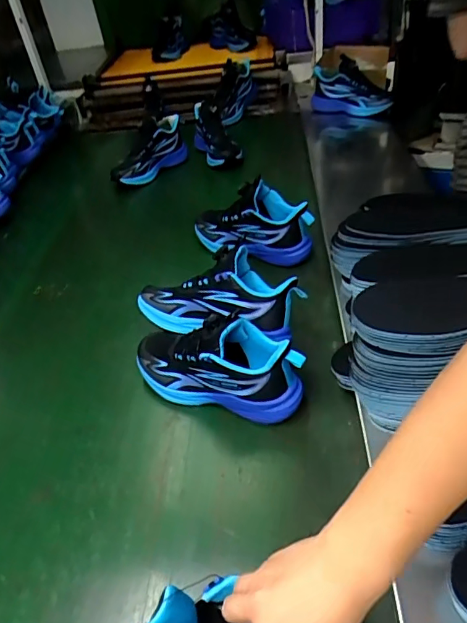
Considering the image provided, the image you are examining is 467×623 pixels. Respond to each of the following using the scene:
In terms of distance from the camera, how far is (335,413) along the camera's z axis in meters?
0.62

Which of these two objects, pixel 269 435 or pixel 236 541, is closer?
pixel 236 541

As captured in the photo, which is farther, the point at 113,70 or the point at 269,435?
the point at 113,70

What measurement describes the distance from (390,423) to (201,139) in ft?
3.00

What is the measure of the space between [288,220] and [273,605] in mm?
621

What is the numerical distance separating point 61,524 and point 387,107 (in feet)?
4.00

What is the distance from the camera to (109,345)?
2.597 feet

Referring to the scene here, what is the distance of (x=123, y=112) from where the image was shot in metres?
1.50

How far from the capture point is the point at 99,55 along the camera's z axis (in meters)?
1.79

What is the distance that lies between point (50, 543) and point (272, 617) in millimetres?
338

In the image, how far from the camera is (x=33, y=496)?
1.947 feet

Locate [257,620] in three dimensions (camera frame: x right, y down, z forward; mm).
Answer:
(15, 199, 305)

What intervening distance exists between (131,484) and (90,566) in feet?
0.32

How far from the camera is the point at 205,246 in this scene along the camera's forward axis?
92.4 cm

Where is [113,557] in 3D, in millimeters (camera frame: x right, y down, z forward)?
(-129, 264, 507)

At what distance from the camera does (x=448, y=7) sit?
908 mm

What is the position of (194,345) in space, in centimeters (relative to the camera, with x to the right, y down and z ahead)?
(-5.1, 4.4, 61.6)

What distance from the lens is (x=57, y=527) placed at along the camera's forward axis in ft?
1.80

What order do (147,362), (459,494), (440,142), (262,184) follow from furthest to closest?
(440,142), (262,184), (147,362), (459,494)

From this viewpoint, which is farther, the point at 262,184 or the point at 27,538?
the point at 262,184

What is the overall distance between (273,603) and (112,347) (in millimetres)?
552

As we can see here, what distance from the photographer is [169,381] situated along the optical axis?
2.120 feet

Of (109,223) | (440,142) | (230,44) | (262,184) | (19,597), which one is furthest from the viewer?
(230,44)
